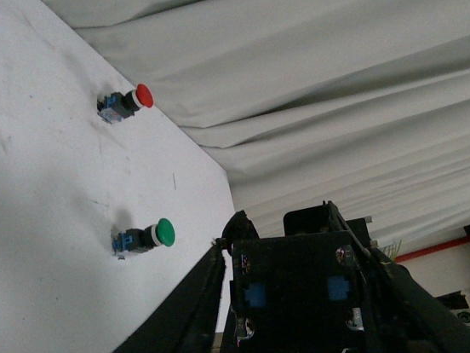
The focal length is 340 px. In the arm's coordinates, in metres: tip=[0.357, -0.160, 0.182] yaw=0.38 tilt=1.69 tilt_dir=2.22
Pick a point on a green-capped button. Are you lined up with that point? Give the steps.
Green-capped button: pixel (145, 235)
Going straight down, the gripper lands at: (290, 245)
Offset right in the image ≈ 0.062 m (as if seen from straight overhead; perspective puts the point's pixel left of the landing spot)
Offset up in the image ≈ 0.314 m
Image right, in the arm's axes = (cos(yaw), sin(yaw)) = (cos(0.38), sin(0.38)) = (0.929, 0.371)
Image up, in the arm's axes = (-sin(yaw), cos(yaw)) = (-0.371, 0.929)
Move = offset right × image right + offset up × image up = 0.062 × (0.929, 0.371) + 0.314 × (-0.371, 0.929) = (-0.059, 0.315) m
Goal = tip + move = (0.357, -0.160) + (-0.059, 0.315) = (0.298, 0.155) m
Length of the move = √((-0.059)² + 0.315²) = 0.320 m
Lined up (within 0.02 m)? 0.320 ≥ 0.02, so no
